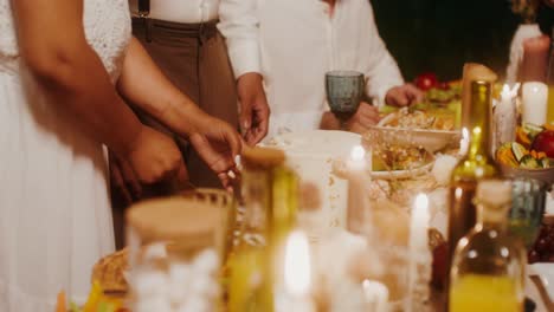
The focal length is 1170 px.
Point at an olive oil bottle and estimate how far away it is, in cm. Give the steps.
Location: (470, 166)
Edge pixels: (446, 284), (487, 83)
Apparent span = √((487 − 446)² + (284 − 83)²) = 205 px
Actual span ≈ 27.8 cm
Depth = focal length × actual span ÷ apparent span = 1170 × 27.8 ÷ 205 = 158.7 cm
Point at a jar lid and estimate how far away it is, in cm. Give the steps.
Location: (175, 221)
Edge pixels: (127, 219), (223, 223)
Apparent span = √((223 − 127)² + (223 − 219)²) = 96 px
Actual span ≈ 10.4 cm
Depth = focal length × actual span ÷ apparent span = 1170 × 10.4 ÷ 96 = 126.8 cm
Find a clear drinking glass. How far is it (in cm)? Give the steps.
Location: (527, 208)
Edge pixels: (526, 246), (528, 179)
Apparent span = √((528 − 526)² + (246 − 179)²) = 67 px
Actual span ≈ 9.6 cm
Depth = focal length × actual span ÷ apparent span = 1170 × 9.6 ÷ 67 = 167.6 cm
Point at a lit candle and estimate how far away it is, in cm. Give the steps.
Location: (358, 190)
Edge pixels: (358, 233), (359, 145)
Apparent span = √((359 − 358)² + (233 − 145)²) = 88 px
Actual span ≈ 12.7 cm
Depth = focal length × actual span ÷ apparent span = 1170 × 12.7 ÷ 88 = 168.9 cm
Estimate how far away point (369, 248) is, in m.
1.556
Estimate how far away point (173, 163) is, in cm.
200.6
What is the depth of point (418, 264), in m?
1.521
